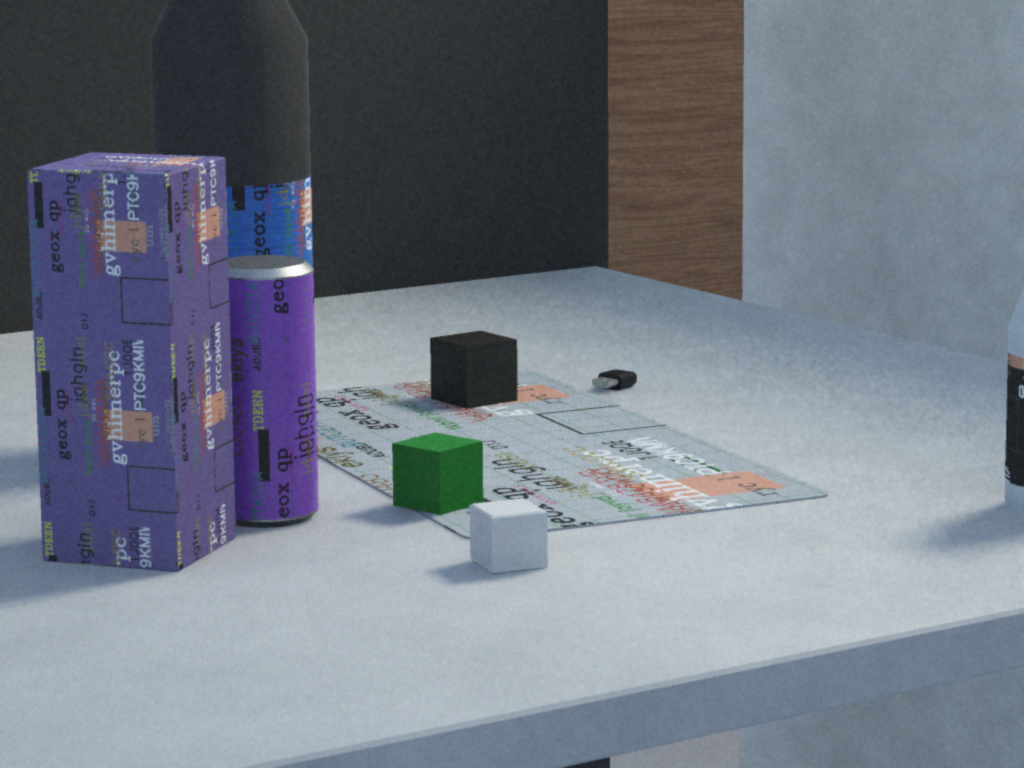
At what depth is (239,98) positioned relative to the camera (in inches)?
64.86

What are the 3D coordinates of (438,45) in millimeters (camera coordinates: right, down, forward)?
(-54, -250, 2237)

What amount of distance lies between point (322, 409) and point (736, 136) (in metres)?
2.403

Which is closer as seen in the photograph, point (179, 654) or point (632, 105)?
point (179, 654)

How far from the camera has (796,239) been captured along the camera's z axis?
93.89 inches

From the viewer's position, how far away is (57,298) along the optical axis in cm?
145.5

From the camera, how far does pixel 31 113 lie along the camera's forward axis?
207.1 cm

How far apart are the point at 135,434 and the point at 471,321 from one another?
683 millimetres

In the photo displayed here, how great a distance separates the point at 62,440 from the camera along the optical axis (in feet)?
4.821

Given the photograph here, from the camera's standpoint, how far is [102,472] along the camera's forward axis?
1466 mm

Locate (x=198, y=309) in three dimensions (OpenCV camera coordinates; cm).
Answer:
(-15.2, -3.6, 146.8)

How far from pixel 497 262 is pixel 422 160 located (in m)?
0.105

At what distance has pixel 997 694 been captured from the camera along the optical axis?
224.3 centimetres

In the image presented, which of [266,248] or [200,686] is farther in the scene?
[266,248]

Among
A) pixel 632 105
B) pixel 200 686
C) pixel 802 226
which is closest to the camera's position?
pixel 200 686

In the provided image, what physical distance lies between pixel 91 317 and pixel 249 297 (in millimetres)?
99

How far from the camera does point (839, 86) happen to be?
2317 millimetres
